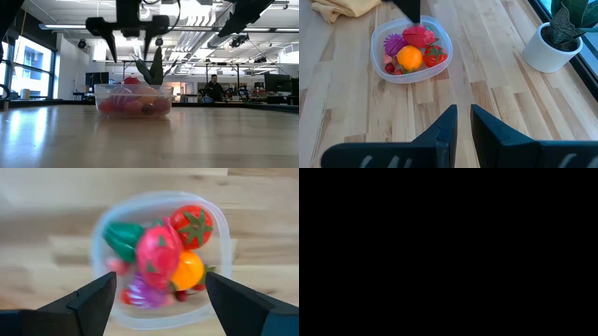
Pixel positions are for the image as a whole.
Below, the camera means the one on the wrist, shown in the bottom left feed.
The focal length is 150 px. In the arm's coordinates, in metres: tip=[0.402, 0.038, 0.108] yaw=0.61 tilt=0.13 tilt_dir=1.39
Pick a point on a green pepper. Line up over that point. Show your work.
Green pepper: pixel (122, 238)
Going straight down, the gripper lands at: (156, 261)
Gap right in the picture ~ -0.036 m
Gap up in the picture ~ 0.018 m
Picture right, in the arm's axes = (cos(yaw), sin(yaw)) = (cos(0.61), sin(0.61)) = (0.820, 0.573)
Picture up, in the arm's axes = (-sin(yaw), cos(yaw)) = (-0.573, 0.820)
Move = gap right * picture right + gap up * picture up = -0.036 * (0.820, 0.573) + 0.018 * (-0.573, 0.820) = (-0.040, -0.006) m
New position = tip + move = (0.402, 0.038) + (-0.040, -0.006) = (0.362, 0.032) m
Length of the move = sqrt((-0.040)**2 + (-0.006)**2) = 0.040 m
Already lined up (within 0.02 m)? 0.040 >= 0.02, so no
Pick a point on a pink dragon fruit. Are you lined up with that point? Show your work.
Pink dragon fruit: pixel (158, 256)
Going straight down, the gripper lands at: (156, 261)
Gap right in the picture ~ 0.002 m
Gap up in the picture ~ 0.005 m
Picture right, in the arm's axes = (cos(yaw), sin(yaw)) = (cos(0.61), sin(0.61)) = (0.820, 0.573)
Picture up, in the arm's axes = (-sin(yaw), cos(yaw)) = (-0.573, 0.820)
Move = gap right * picture right + gap up * picture up = 0.002 * (0.820, 0.573) + 0.005 * (-0.573, 0.820) = (-0.001, 0.005) m
New position = tip + move = (0.402, 0.038) + (-0.001, 0.005) = (0.401, 0.043) m
Length of the move = sqrt((-0.001)**2 + 0.005**2) = 0.005 m
Lined up (within 0.02 m)? 0.005 < 0.02, so yes
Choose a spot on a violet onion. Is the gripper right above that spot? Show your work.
Violet onion: pixel (142, 294)
Going straight down, the gripper lands at: (156, 261)
Gap right in the picture ~ -0.015 m
Gap up in the picture ~ -0.053 m
Picture right, in the arm's axes = (cos(yaw), sin(yaw)) = (cos(0.61), sin(0.61)) = (0.820, 0.573)
Picture up, in the arm's axes = (-sin(yaw), cos(yaw)) = (-0.573, 0.820)
Move = gap right * picture right + gap up * picture up = -0.015 * (0.820, 0.573) + (-0.053) * (-0.573, 0.820) = (0.018, -0.052) m
New position = tip + move = (0.402, 0.038) + (0.018, -0.052) = (0.420, -0.014) m
Length of the move = sqrt(0.018**2 + (-0.052)**2) = 0.055 m
Lined up (within 0.02 m)? 0.055 >= 0.02, so no
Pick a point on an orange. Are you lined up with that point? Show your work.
Orange: pixel (187, 270)
Going straight down, the gripper lands at: (156, 261)
Gap right in the picture ~ 0.041 m
Gap up in the picture ~ -0.021 m
Picture right, in the arm's axes = (cos(yaw), sin(yaw)) = (cos(0.61), sin(0.61)) = (0.820, 0.573)
Picture up, in the arm's axes = (-sin(yaw), cos(yaw)) = (-0.573, 0.820)
Move = gap right * picture right + gap up * picture up = 0.041 * (0.820, 0.573) + (-0.021) * (-0.573, 0.820) = (0.046, 0.006) m
New position = tip + move = (0.402, 0.038) + (0.046, 0.006) = (0.448, 0.044) m
Length of the move = sqrt(0.046**2 + 0.006**2) = 0.046 m
Lined up (within 0.02 m)? 0.046 >= 0.02, so no
